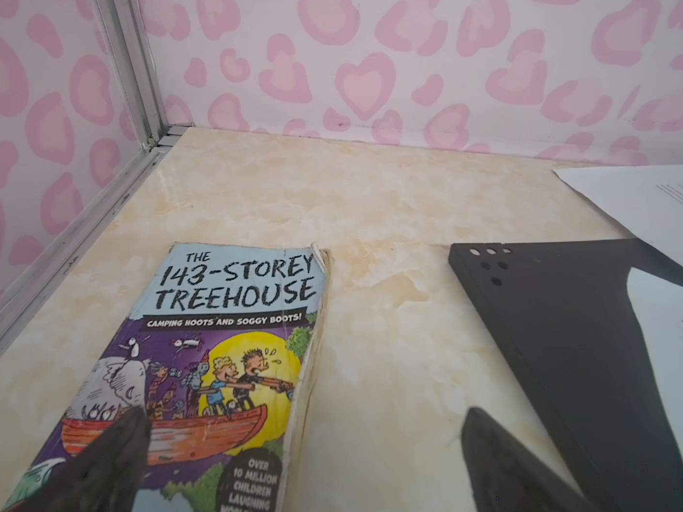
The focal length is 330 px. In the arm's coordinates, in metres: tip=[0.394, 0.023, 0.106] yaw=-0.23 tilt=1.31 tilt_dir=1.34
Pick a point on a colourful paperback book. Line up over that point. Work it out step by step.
Colourful paperback book: pixel (212, 347)
Going straight down, the gripper lands at: (295, 493)
Offset right in the image: about -0.048 m
Offset up in the image: about 0.067 m
Image right, in the arm's axes = (cos(yaw), sin(yaw)) = (cos(-0.23), sin(-0.23)) = (0.974, -0.228)
Image up, in the arm's axes = (-sin(yaw), cos(yaw)) = (0.228, 0.974)
Move = offset right * image right + offset up * image up = -0.048 * (0.974, -0.228) + 0.067 * (0.228, 0.974) = (-0.031, 0.076) m
New position = tip + move = (0.394, 0.023) + (-0.031, 0.076) = (0.363, 0.099) m
Length of the move = sqrt((-0.031)^2 + 0.076^2) = 0.082 m
Lined up before moving (within 0.02 m)? 0.082 >= 0.02, so no
